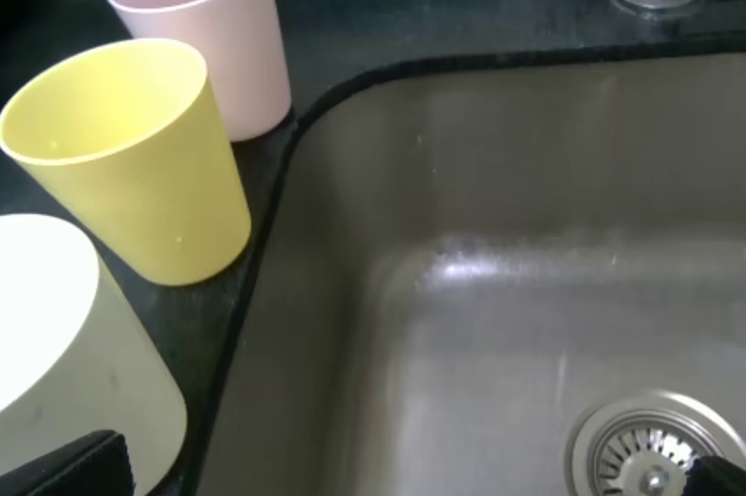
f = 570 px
If the arm swaps the places of the yellow cup at 112,129 and the drain at 642,437, which way does the drain at 642,437 travel in the image, right or left?
Options: left | right
Answer:
left
In a mirror-image copy of this photo, is the drain at 642,437 to the left or right of the white cup at 7,361?
Options: right | left
Answer:
left
After mirroring the image left-to-right, on which side of the gripper, right or left, would the white cup at 7,361 sit?
Options: right | left
Answer:
right
If the yellow cup at 112,129 and the drain at 642,437 were slid sideways until both sat on one line of sight from the camera, which would block the view of the other, the yellow cup at 112,129 or the drain at 642,437?
Options: the drain | the yellow cup
Answer:
the yellow cup
